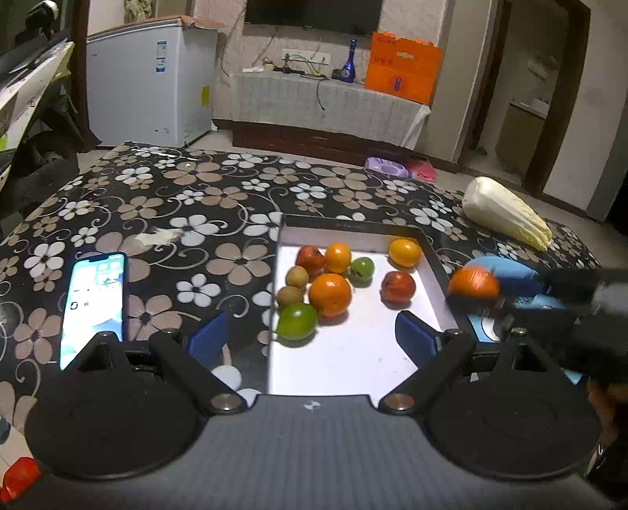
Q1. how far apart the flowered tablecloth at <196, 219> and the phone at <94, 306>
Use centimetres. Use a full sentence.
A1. Between the flowered tablecloth at <196, 219> and the phone at <94, 306>, the distance is 18.7 centimeters.

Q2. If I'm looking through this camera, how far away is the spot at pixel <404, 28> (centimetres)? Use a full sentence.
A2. Looking through the camera, the spot at pixel <404, 28> is about 158.1 centimeters away.

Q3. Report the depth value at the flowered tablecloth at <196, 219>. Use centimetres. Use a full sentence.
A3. The flowered tablecloth at <196, 219> lies at roughly 37.3 centimeters from the camera.

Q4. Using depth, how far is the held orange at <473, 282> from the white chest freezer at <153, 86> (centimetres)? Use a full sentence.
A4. Between the held orange at <473, 282> and the white chest freezer at <153, 86>, the distance is 190.7 centimeters.

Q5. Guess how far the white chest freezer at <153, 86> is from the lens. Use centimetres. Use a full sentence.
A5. The estimated depth of the white chest freezer at <153, 86> from the camera is 139.6 centimeters.

